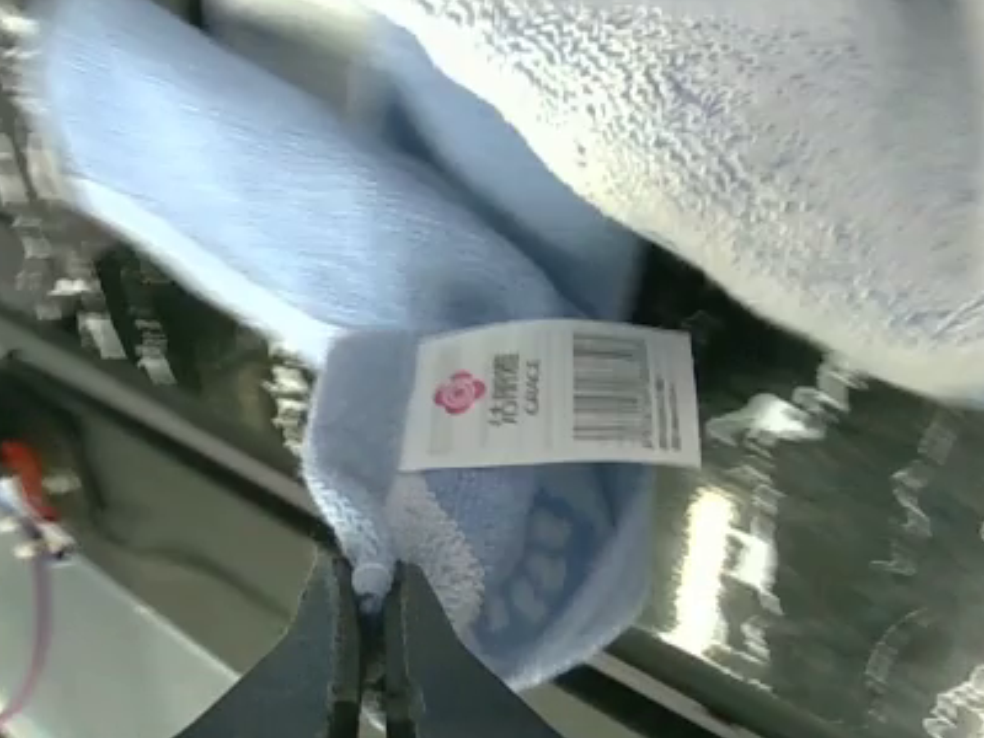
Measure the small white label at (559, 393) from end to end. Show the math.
Physical span ~ 5.1 cm
Edges: (408, 395), (694, 392)
Apparent span = sqrt((694 - 408)**2 + (395 - 392)**2) = 286 px
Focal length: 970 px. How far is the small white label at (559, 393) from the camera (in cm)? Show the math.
Depth = focal length * physical span / apparent span = 970 * 5.1 / 286 = 17.3 cm
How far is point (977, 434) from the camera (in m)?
0.175
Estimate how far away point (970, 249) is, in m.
0.121
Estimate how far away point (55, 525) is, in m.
0.539
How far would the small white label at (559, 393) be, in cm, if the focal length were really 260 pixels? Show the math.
Depth = focal length * physical span / apparent span = 260 * 5.1 / 286 = 4.6 cm
